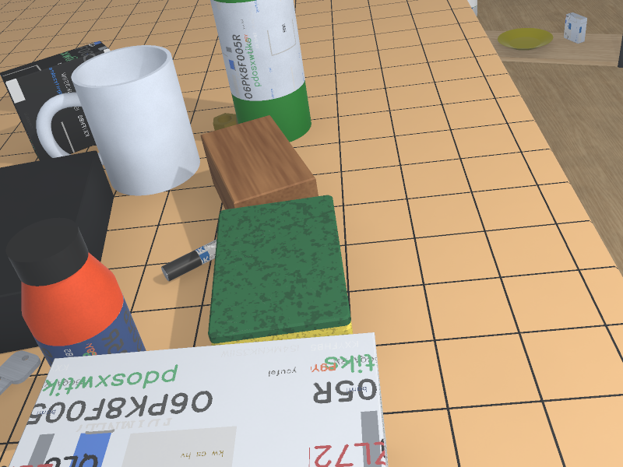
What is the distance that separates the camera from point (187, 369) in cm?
24.8

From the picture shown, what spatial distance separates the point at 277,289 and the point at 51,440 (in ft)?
0.429

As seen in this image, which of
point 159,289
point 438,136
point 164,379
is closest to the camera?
point 164,379

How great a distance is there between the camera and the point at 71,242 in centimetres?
27.1

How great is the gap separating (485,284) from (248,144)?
0.183 m

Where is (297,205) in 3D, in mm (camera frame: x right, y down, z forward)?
(-8, -17, 384)

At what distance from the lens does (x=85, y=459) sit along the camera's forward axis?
22.2 centimetres

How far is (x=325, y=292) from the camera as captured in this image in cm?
32.2

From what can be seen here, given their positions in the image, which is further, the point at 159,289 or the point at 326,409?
the point at 159,289

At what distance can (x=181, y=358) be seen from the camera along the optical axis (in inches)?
9.97

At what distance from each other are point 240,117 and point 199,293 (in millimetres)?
183

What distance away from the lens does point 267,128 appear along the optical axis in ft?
1.508

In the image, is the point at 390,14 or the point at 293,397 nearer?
the point at 293,397

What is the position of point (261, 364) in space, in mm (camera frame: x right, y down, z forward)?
(-19, 49, 245)

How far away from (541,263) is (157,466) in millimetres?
250

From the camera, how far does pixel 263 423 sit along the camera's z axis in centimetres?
22.4

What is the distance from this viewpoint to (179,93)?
479mm
